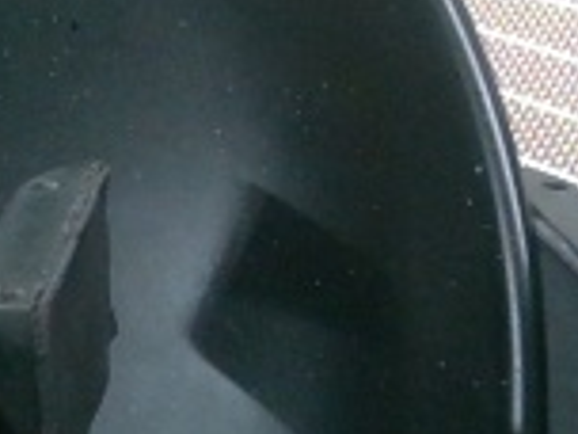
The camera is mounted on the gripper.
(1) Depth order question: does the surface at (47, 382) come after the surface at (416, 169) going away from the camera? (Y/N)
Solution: N
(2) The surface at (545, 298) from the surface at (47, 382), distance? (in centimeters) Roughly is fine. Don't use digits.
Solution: Five centimetres
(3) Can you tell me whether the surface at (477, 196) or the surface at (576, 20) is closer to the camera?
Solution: The surface at (477, 196)
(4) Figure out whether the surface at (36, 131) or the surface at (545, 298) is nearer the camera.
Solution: The surface at (545, 298)
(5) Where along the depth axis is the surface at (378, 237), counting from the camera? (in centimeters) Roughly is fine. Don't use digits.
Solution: Ten centimetres
